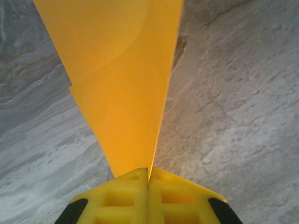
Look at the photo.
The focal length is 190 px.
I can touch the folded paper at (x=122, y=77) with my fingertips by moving 13mm to the left, 42mm up and 30mm forward.
